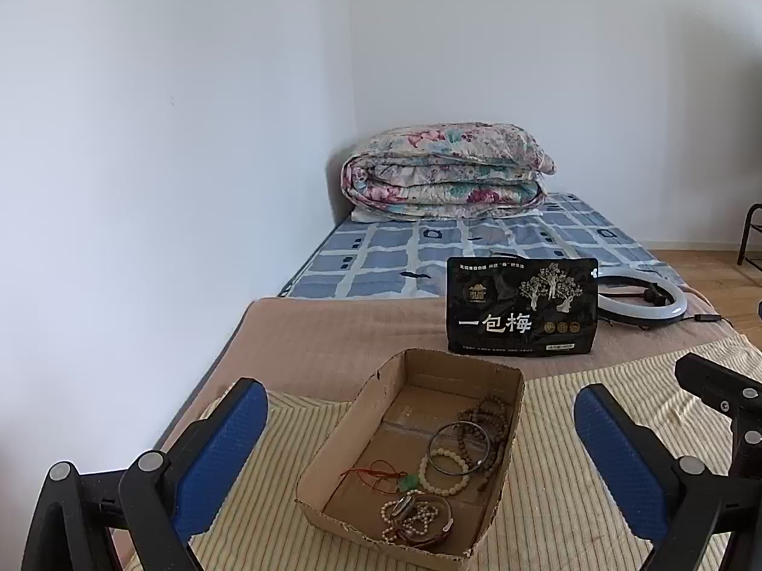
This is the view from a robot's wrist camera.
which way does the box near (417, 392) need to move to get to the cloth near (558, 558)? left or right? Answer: right
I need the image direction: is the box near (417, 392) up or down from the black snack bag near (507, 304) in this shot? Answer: down
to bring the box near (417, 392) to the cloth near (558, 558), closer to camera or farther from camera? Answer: closer
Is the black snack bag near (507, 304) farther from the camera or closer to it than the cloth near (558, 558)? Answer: farther
